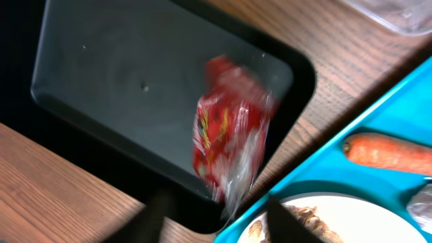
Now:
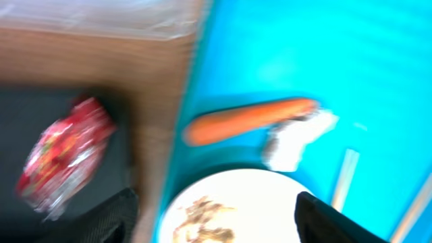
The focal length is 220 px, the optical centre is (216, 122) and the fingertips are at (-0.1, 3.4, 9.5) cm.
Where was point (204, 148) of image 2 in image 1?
[352, 166]
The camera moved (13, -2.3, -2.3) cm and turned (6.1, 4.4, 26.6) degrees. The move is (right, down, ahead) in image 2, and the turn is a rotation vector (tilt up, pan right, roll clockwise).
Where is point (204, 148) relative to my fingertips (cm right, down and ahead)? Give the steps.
In image 1: (352, 166)
Lens distortion: small
Without the rotation = (352, 166) rotated by (-6.1, -4.4, -26.6) degrees = (342, 127)
Disparity in x = 342 - 204 = 138 px
Pixels from centre = 342 - 216 = 126 px
Depth = (focal length × move right - pixels from centre × move ahead) / disparity = (220 × 13 - 126 × (-2.3)) / 138 = (2860 - (-289.8)) / 138 = 3149.8 / 138 = 22.8 cm
Right of the camera = (x - centre x) × depth / focal length = (204 - 216) × 22.8 / 220 = -1.2 cm
Down from the camera = (y - centre y) × depth / focal length = (148 - 122) × 22.8 / 220 = 2.7 cm
Offset = (right, down, depth) - fingertips = (-1.2, 2.7, 22.8) - (-0.1, 3.4, 9.5) = (-1.1, -0.7, 13.3) cm
Between the fingers? no
